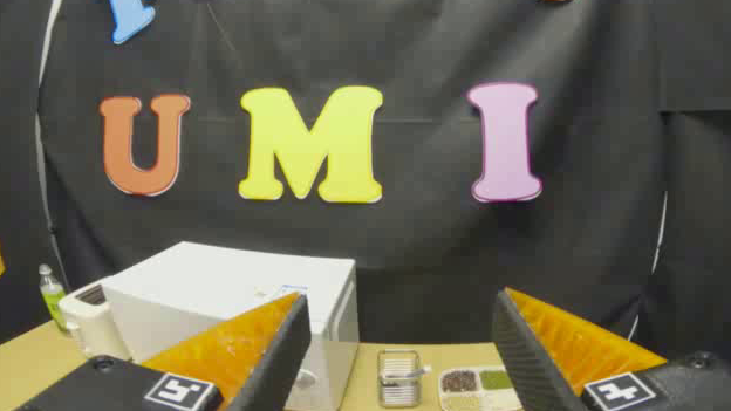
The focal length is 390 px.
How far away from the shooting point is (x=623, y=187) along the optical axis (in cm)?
76.7

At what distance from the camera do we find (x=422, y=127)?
2.682ft

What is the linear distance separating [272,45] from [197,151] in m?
0.353

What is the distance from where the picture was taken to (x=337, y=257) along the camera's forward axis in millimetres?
912

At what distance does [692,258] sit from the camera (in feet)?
1.998

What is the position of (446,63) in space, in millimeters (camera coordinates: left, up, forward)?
(-185, 362, 780)

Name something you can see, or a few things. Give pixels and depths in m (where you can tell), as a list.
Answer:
- microwave oven (234,309)
- white divided dish (473,394): 0.593 m
- small clear holder (400,378)

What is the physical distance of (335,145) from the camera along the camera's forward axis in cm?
85.9

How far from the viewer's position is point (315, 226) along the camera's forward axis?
902 mm

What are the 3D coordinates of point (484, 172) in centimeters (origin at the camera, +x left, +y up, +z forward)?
(-27.0, 8.0, 82.0)

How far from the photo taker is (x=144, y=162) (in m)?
0.856

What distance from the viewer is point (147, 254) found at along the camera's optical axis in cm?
92.1

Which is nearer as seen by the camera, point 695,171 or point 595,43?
point 695,171

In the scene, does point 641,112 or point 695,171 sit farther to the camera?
point 641,112

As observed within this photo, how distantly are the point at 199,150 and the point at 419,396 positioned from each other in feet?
2.590

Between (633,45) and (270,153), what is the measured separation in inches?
38.23

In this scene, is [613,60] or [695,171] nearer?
[695,171]

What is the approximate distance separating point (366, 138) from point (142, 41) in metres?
0.691
